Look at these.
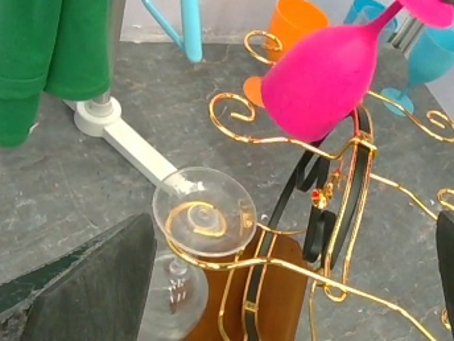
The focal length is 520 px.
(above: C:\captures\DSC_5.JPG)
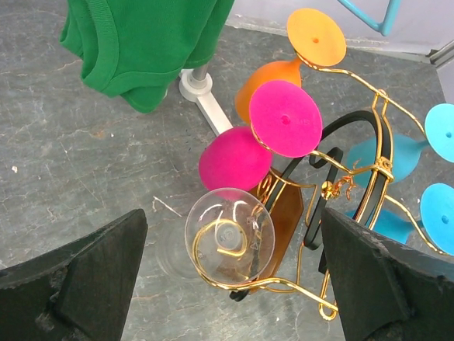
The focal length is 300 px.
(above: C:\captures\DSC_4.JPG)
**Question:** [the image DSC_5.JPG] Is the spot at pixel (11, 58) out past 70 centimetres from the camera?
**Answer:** No

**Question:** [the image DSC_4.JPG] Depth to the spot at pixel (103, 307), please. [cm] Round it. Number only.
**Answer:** 10

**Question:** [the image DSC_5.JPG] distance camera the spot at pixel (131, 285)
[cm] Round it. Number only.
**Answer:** 13

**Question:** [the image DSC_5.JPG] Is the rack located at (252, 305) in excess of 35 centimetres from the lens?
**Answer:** Yes

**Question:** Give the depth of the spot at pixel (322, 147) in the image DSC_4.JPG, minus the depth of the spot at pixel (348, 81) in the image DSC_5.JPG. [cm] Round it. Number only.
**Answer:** 19

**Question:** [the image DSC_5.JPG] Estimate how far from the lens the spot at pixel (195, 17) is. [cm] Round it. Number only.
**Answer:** 31

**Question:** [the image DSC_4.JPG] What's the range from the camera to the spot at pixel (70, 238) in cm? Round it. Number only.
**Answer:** 44

